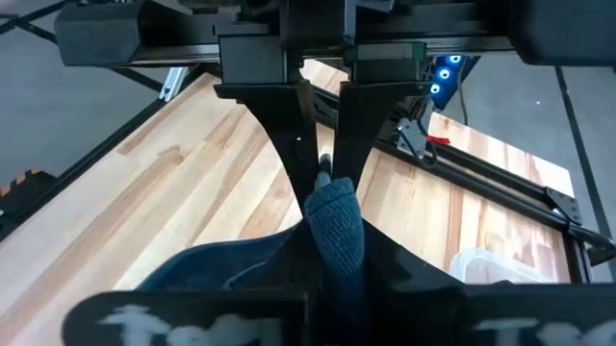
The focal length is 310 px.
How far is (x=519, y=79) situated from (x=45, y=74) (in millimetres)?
3376

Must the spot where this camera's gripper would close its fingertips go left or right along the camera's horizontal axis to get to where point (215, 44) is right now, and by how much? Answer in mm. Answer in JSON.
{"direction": "left", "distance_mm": 46}

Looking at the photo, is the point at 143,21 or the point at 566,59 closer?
the point at 566,59

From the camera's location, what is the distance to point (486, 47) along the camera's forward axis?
4.05 inches

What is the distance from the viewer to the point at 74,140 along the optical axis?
142.8 centimetres

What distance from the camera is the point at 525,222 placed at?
54.3 cm

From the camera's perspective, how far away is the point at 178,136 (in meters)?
0.499

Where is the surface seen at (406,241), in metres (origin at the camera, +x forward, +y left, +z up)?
(0.470, -0.151, -0.108)

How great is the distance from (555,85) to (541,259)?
3032 mm

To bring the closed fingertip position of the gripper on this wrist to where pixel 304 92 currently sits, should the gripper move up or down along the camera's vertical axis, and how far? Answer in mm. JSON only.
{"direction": "up", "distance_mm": 49}

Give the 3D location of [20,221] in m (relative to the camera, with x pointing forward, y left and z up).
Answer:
(0.372, 0.343, -0.062)

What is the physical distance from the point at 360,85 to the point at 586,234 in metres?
0.625

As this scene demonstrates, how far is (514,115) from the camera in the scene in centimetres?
231.1

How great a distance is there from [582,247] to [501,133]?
1888 mm

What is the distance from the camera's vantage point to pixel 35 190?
0.398m

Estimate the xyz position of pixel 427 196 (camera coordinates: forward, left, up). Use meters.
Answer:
(0.533, -0.207, -0.045)

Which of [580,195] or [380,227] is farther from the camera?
[580,195]

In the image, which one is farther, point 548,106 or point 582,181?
point 548,106

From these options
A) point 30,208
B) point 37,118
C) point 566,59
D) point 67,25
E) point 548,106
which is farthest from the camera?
point 548,106

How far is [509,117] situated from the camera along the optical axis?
2281mm

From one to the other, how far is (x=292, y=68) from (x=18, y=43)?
2.350m

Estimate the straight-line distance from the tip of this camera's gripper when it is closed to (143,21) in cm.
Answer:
9.9

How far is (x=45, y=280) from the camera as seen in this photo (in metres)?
0.341

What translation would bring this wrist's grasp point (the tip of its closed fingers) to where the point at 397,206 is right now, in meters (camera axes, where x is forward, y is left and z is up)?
(0.398, -0.136, -0.040)

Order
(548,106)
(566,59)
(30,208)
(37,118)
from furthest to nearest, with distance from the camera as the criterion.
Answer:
(548,106) > (37,118) > (30,208) > (566,59)

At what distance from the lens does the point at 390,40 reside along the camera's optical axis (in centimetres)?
10.2

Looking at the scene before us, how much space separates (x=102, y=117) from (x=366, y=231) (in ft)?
5.912
